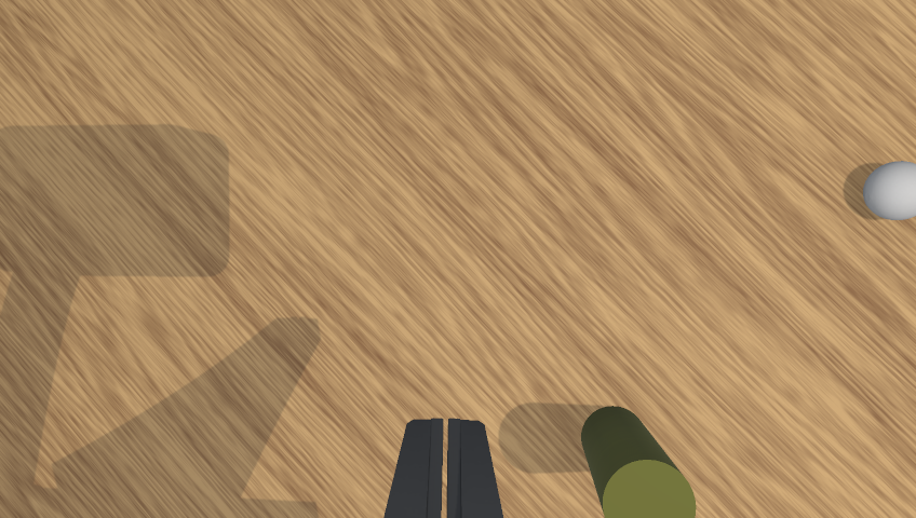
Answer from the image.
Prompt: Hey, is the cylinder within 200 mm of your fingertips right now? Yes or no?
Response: yes

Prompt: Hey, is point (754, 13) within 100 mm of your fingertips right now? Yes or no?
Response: no

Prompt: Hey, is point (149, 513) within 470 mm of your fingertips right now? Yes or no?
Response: yes

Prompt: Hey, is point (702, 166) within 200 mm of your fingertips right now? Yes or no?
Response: yes

